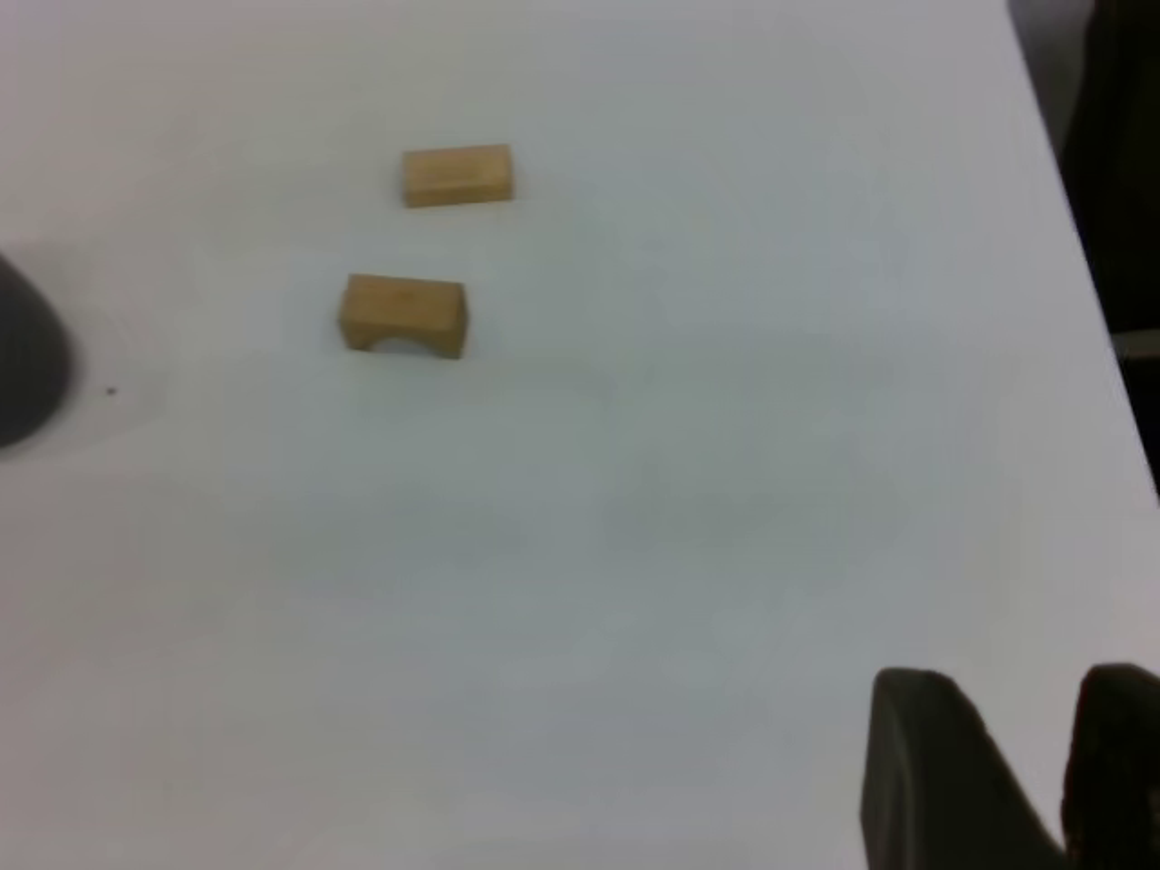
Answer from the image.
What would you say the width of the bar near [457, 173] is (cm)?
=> Just about 3.3 cm.
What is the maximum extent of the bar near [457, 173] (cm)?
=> My estimate is 6.1 cm.
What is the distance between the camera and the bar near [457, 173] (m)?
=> Around 0.619 m.
